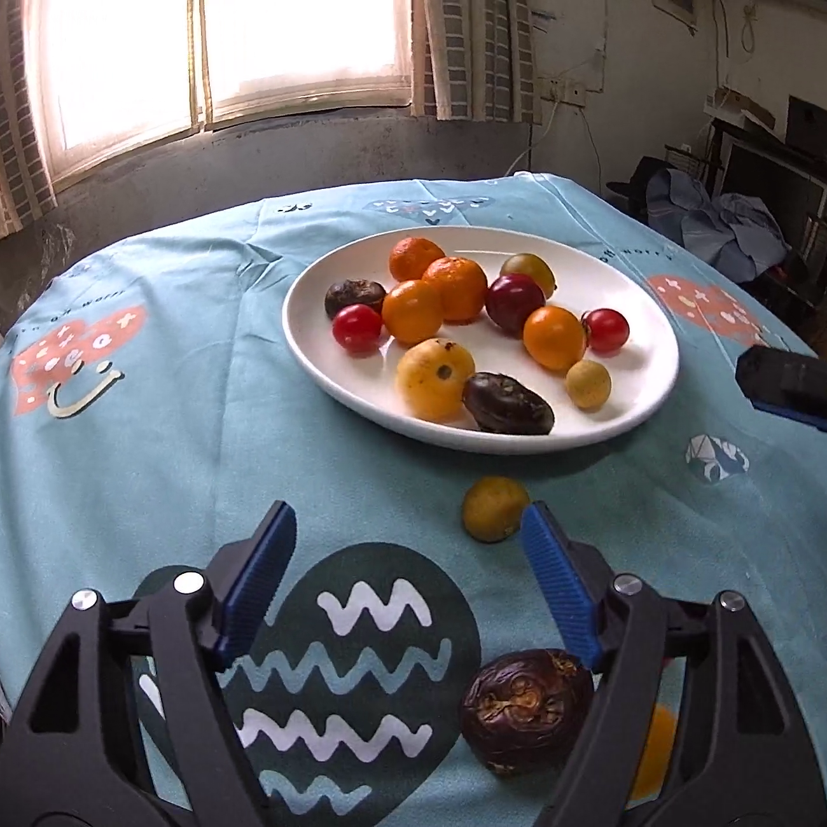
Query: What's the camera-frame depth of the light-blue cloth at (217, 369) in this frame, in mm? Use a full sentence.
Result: Seen from the camera, the light-blue cloth at (217, 369) lies at a depth of 231 millimeters.
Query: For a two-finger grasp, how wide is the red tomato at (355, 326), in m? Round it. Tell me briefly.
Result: The red tomato at (355, 326) is roughly 0.03 meters across.
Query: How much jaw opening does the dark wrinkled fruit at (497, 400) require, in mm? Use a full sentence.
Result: The width of the dark wrinkled fruit at (497, 400) is 23 millimeters.
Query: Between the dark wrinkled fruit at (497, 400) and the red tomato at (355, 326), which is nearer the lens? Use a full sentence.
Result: Of the red tomato at (355, 326) and the dark wrinkled fruit at (497, 400), the camera is closer to the dark wrinkled fruit.
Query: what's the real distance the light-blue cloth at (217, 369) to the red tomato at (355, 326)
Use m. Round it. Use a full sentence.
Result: Measured point to point, the light-blue cloth at (217, 369) and the red tomato at (355, 326) are 0.10 meters apart.
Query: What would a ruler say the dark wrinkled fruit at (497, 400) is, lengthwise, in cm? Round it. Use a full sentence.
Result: The longest measurement of the dark wrinkled fruit at (497, 400) is around 4 centimeters.
